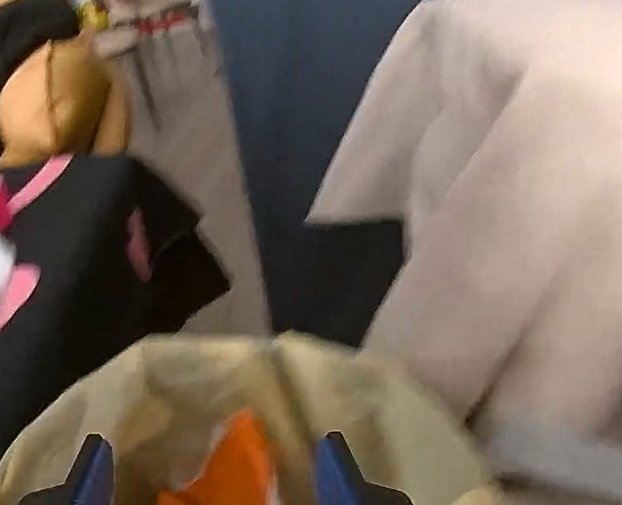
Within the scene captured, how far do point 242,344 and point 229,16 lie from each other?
274 millimetres

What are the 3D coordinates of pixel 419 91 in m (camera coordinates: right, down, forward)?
(0.084, -0.120, 0.367)

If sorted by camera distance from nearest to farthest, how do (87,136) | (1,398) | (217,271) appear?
(1,398)
(87,136)
(217,271)

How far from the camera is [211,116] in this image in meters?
2.31

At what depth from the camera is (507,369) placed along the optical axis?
0.20m

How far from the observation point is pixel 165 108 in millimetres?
2497

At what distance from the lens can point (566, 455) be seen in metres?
0.14

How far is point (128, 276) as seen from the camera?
0.44 m

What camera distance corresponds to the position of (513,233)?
175 mm

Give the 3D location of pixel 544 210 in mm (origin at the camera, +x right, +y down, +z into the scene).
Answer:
(82, -17, 167)

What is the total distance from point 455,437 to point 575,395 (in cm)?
5.6

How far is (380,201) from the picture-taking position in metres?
0.43

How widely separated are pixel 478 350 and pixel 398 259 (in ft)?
0.97

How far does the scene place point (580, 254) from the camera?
16.8 centimetres

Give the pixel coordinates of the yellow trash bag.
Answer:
(80, 426)

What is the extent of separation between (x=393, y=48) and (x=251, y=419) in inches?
11.42

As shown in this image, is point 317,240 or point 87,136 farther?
point 87,136

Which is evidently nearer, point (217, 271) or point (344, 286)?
point (344, 286)
